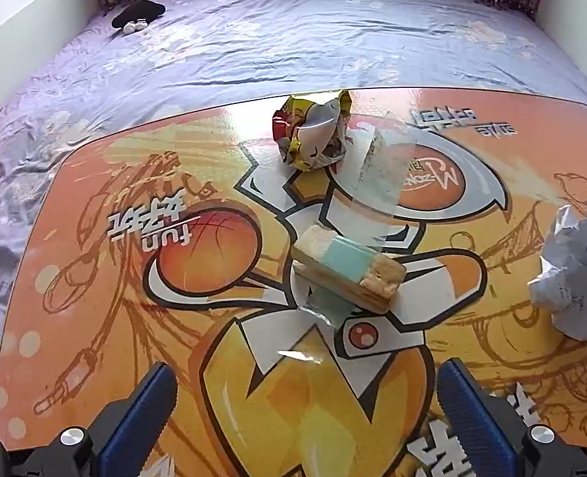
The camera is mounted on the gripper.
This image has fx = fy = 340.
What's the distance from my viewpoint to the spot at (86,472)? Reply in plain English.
Seen from the camera, the spot at (86,472) lies at a depth of 5.4 centimetres.

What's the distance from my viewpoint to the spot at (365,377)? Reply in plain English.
Seen from the camera, the spot at (365,377) lies at a depth of 13.2 centimetres.

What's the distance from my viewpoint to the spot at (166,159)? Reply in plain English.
Seen from the camera, the spot at (166,159) lies at a depth of 23.0 centimetres.

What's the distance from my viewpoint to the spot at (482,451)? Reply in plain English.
Seen from the camera, the spot at (482,451) lies at a depth of 6.5 centimetres.

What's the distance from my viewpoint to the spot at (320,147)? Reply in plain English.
Seen from the camera, the spot at (320,147) lies at a depth of 19.3 centimetres.

